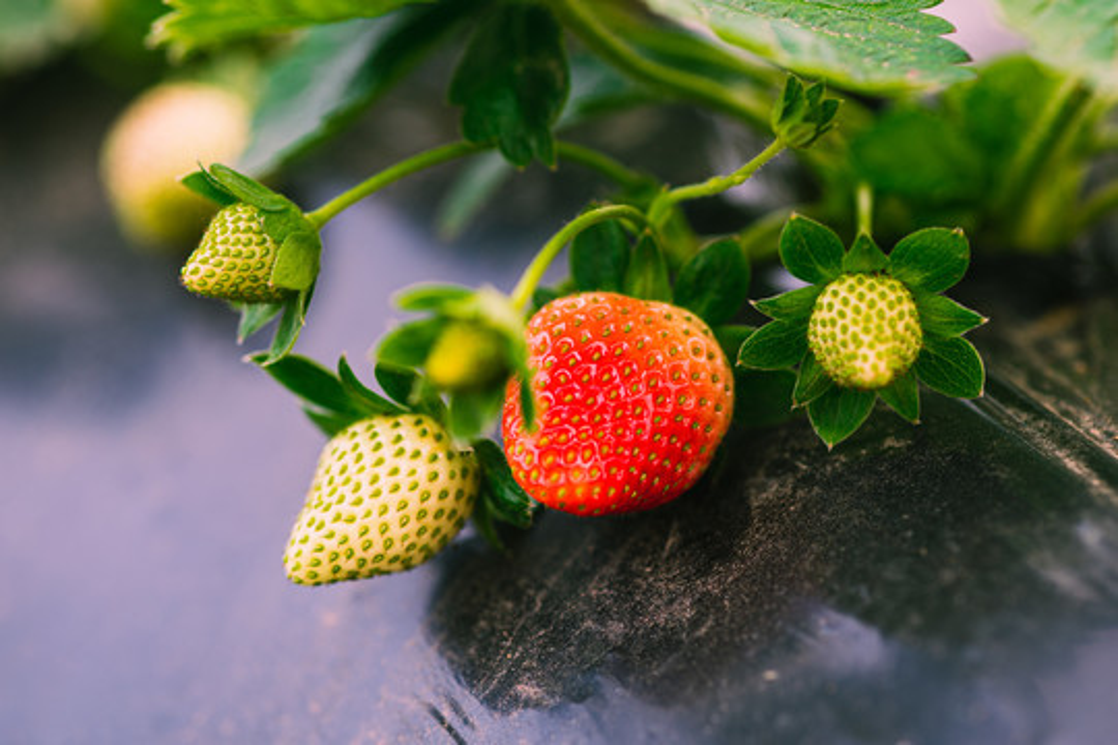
The depth at the green unripe strawberry at (381, 501) is 20 cm.
The depth at the ripe red strawberry at (618, 404) is 19 cm.
The depth at the spot at (547, 385) is 19 cm.
